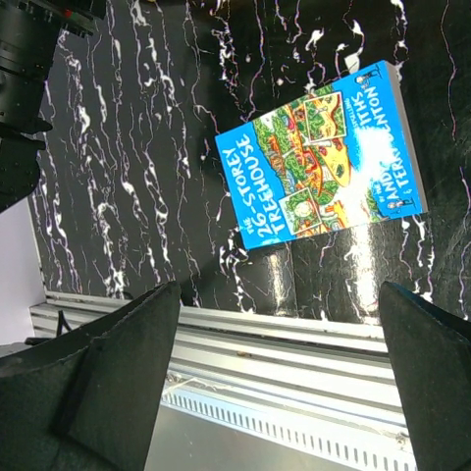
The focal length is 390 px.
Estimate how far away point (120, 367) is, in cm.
9.5
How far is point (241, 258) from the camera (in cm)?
46.7
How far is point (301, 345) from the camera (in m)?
0.445
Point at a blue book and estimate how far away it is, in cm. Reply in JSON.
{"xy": [325, 164], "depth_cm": 35.9}
